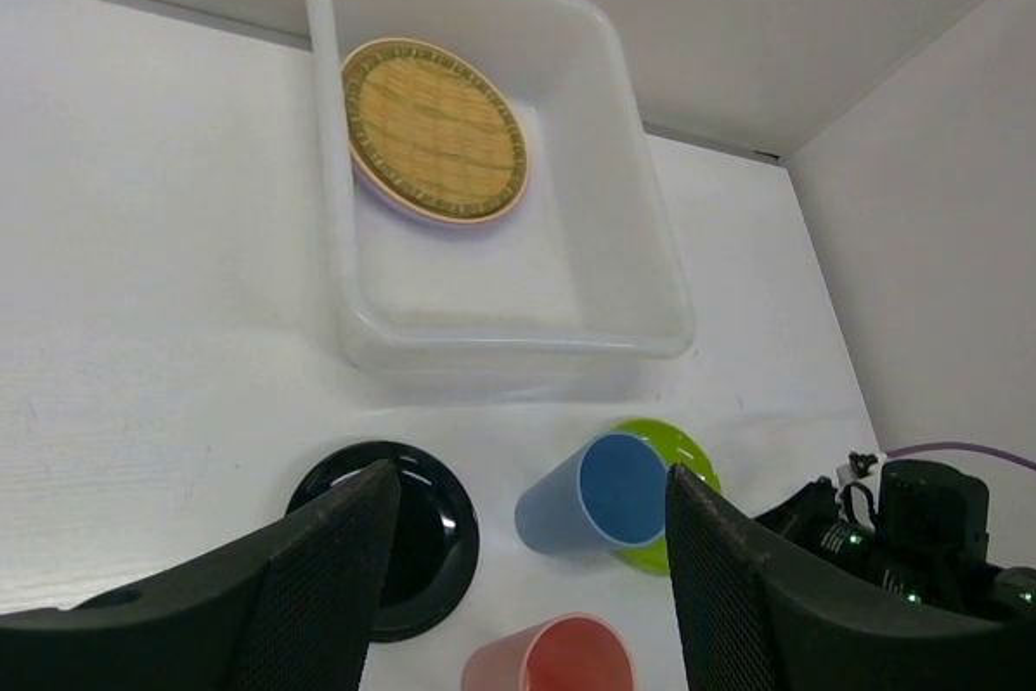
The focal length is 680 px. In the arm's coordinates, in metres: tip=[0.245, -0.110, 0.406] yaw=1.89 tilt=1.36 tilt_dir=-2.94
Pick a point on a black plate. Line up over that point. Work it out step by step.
Black plate: pixel (433, 563)
Spot straight below the gripper: (256, 636)
Error right in the image: about 0.117 m
Error up in the image: about 0.061 m
Image right, in the arm's axes = (cos(yaw), sin(yaw)) = (cos(1.89), sin(1.89)) = (-0.314, 0.949)
Image up, in the arm's axes = (-sin(yaw), cos(yaw)) = (-0.949, -0.314)
Move = error right * image right + error up * image up = 0.117 * (-0.314, 0.949) + 0.061 * (-0.949, -0.314) = (-0.095, 0.092) m
New position = tip + move = (0.245, -0.110) + (-0.095, 0.092) = (0.150, -0.018) m
Distance to move = sqrt((-0.095)^2 + 0.092^2) = 0.132 m
Lined up already (within 0.02 m)? 0.132 >= 0.02, so no
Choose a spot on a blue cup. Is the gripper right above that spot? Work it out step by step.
Blue cup: pixel (602, 501)
Spot straight below the gripper: (256, 636)
Error right in the image: about 0.239 m
Error up in the image: about 0.117 m
Image right, in the arm's axes = (cos(yaw), sin(yaw)) = (cos(1.89), sin(1.89)) = (-0.314, 0.949)
Image up, in the arm's axes = (-sin(yaw), cos(yaw)) = (-0.949, -0.314)
Move = error right * image right + error up * image up = 0.239 * (-0.314, 0.949) + 0.117 * (-0.949, -0.314) = (-0.186, 0.190) m
New position = tip + move = (0.245, -0.110) + (-0.186, 0.190) = (0.059, 0.080) m
Distance to move = sqrt((-0.186)^2 + 0.190^2) = 0.266 m
Lined up (within 0.02 m)? 0.266 >= 0.02, so no
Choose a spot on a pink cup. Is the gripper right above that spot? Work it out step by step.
Pink cup: pixel (551, 684)
Spot straight below the gripper: (256, 636)
Error right in the image: about 0.209 m
Error up in the image: about -0.024 m
Image right, in the arm's axes = (cos(yaw), sin(yaw)) = (cos(1.89), sin(1.89)) = (-0.314, 0.949)
Image up, in the arm's axes = (-sin(yaw), cos(yaw)) = (-0.949, -0.314)
Move = error right * image right + error up * image up = 0.209 * (-0.314, 0.949) + (-0.024) * (-0.949, -0.314) = (-0.043, 0.206) m
New position = tip + move = (0.245, -0.110) + (-0.043, 0.206) = (0.202, 0.096) m
Distance to move = sqrt((-0.043)^2 + 0.206^2) = 0.210 m
Lined up (within 0.02 m)? 0.210 >= 0.02, so no
